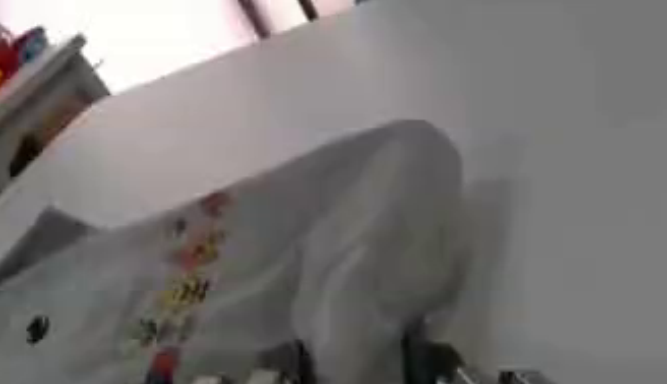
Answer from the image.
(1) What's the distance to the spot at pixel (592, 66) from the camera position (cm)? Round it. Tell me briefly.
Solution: Measured from the camera, the spot at pixel (592, 66) is 31 centimetres away.
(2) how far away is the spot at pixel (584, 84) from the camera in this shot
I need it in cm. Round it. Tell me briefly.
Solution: The distance from the camera to the spot at pixel (584, 84) is 31 centimetres.
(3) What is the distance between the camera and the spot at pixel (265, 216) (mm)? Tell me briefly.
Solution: The estimated depth of the spot at pixel (265, 216) from the camera is 293 millimetres.
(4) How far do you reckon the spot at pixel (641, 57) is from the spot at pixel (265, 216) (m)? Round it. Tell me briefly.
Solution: Going straight from the spot at pixel (641, 57) to the spot at pixel (265, 216) covers 0.18 metres.
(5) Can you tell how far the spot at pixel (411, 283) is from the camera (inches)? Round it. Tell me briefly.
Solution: The distance from the camera to the spot at pixel (411, 283) is 9 inches.
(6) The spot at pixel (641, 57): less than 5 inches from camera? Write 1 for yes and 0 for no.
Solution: 0
